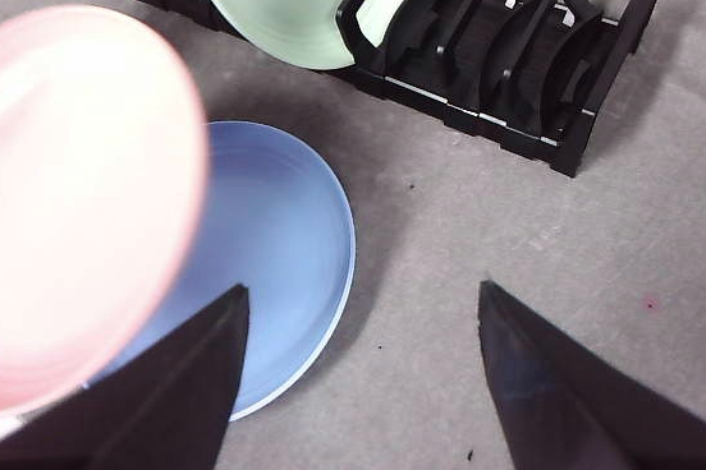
offset from gripper axis to the black rack seen at (x=513, y=63) ... Right: 8.7 cm, up: 0.7 cm.
the pink plate seen at (x=76, y=156) left or right of hand ... Left.
fingertip-to-blue plate seen at (x=275, y=235) lateral offset ... Left: 5.8 cm.
